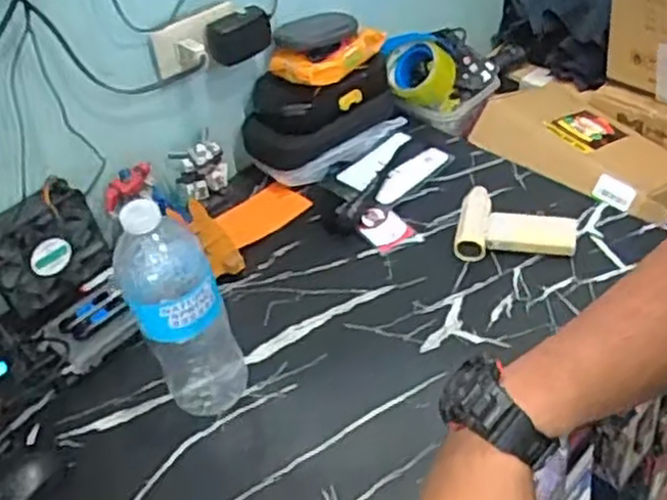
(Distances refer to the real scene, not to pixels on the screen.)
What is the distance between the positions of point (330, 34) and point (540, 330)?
490mm

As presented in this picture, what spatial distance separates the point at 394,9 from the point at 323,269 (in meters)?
0.714

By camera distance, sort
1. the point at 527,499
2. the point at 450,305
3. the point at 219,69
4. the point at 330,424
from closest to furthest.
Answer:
the point at 527,499
the point at 330,424
the point at 450,305
the point at 219,69

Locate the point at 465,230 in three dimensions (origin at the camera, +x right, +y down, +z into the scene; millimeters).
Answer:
(159, -23, 914)

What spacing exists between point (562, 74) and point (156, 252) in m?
0.831

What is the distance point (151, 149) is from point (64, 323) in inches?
9.96

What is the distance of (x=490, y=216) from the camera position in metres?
0.931

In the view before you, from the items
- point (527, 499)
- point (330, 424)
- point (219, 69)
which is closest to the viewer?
point (527, 499)

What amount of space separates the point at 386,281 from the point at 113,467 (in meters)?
0.349

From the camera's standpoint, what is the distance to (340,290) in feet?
3.037

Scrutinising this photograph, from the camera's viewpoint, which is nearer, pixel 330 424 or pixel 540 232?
pixel 330 424

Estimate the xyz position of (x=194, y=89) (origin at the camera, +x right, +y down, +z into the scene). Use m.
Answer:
(-0.182, -0.214, 1.036)

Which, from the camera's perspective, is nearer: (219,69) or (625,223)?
(625,223)

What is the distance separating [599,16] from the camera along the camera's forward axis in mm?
1228

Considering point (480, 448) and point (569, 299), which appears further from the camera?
point (569, 299)

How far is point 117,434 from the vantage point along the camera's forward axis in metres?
0.837

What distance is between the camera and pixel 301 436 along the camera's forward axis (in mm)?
789

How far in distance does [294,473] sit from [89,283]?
376 mm

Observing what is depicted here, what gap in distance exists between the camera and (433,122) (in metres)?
1.134

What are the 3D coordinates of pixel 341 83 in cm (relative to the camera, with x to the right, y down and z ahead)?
(1.1, -22.5, 103.2)

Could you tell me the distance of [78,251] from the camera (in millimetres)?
955

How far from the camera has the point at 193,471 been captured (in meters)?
0.787

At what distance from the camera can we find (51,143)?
0.902m
